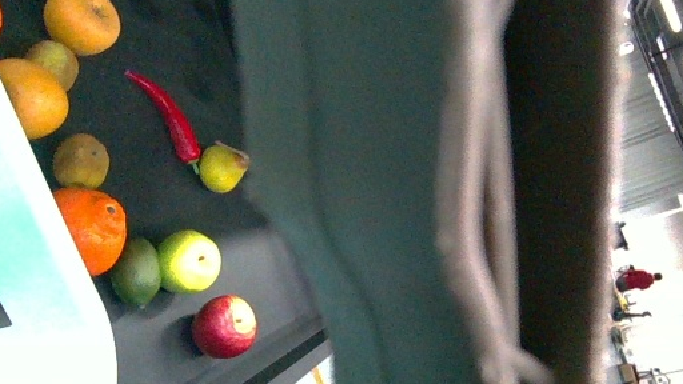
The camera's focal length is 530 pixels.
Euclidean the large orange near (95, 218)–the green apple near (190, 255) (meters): 0.142
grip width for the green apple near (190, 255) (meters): 0.074
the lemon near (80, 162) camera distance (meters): 0.576
